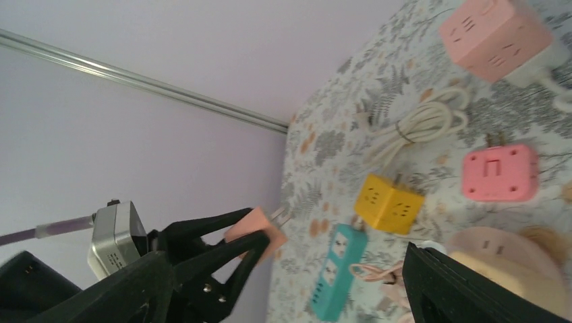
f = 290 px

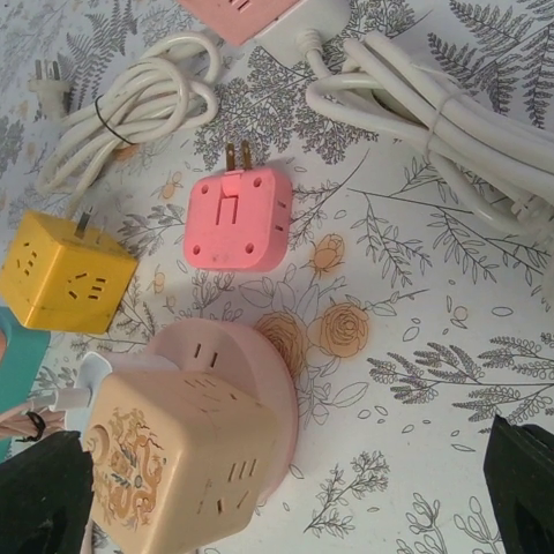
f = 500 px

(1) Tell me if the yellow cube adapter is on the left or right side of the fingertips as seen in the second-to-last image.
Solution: right
